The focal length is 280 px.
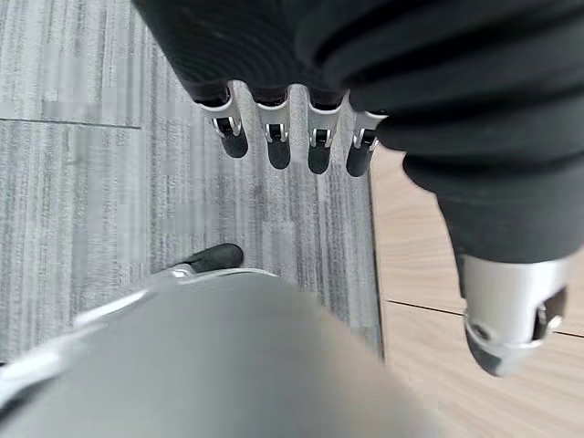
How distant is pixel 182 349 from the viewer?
12.5cm

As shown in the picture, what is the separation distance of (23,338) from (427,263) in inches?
28.33

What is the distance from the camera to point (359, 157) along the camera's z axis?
162 millimetres

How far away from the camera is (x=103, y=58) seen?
1.900 feet

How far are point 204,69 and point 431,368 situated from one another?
0.625 metres

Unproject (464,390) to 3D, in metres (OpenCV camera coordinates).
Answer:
(0.279, 0.259, 0.482)

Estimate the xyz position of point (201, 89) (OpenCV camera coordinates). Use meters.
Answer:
(-0.034, -0.052, 0.103)

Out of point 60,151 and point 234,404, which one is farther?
point 60,151

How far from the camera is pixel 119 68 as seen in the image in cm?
58.5

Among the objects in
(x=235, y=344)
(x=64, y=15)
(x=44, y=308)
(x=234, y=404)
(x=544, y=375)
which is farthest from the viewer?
(x=64, y=15)

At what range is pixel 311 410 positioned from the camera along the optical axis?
10.0 cm

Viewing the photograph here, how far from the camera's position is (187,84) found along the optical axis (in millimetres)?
96

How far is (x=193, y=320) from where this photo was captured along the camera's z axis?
5.94 inches

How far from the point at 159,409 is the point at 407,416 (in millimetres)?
99

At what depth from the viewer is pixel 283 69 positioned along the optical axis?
75 mm

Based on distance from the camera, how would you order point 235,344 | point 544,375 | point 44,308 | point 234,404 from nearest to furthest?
point 234,404
point 235,344
point 544,375
point 44,308

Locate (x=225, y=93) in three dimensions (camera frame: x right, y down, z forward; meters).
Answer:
(-0.029, -0.058, 0.118)

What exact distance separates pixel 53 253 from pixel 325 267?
51.5 cm

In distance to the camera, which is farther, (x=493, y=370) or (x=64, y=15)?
(x=64, y=15)

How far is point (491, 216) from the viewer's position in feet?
0.249

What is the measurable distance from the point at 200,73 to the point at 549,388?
0.497m

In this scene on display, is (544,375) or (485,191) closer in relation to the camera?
(485,191)

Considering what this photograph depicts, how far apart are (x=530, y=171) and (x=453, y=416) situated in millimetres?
599
